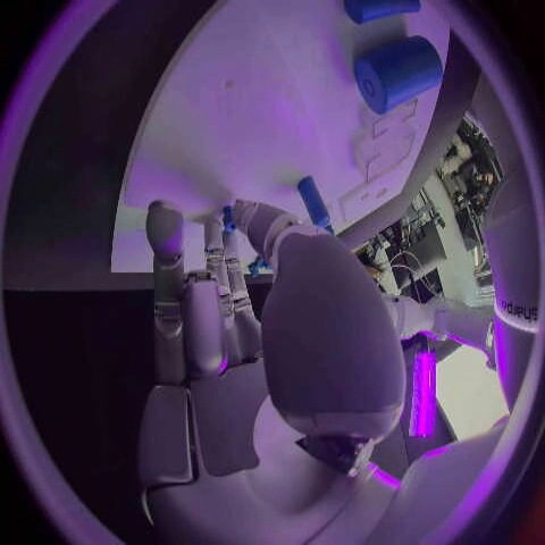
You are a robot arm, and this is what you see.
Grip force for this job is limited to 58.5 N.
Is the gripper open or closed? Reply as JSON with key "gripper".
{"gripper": "closed"}
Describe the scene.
A wrist camera with a round, fisheye-like view looks along a pale robotic hand with jointed fingers reaching over a white work surface. Several blue cylindrical pieces are on or near the surface, and purple light tints the hand. Cluttered equipment is visible in the background on the right.
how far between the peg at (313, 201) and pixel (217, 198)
82 millimetres
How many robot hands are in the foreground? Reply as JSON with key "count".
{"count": 1}
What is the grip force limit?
58.5 N
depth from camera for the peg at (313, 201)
121 millimetres
